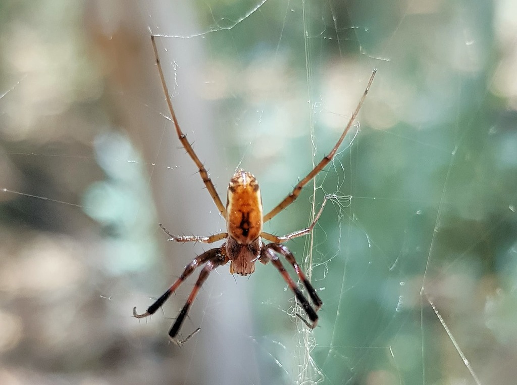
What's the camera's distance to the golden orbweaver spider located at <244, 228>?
3.4 cm
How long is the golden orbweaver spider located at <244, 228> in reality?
2.5 cm
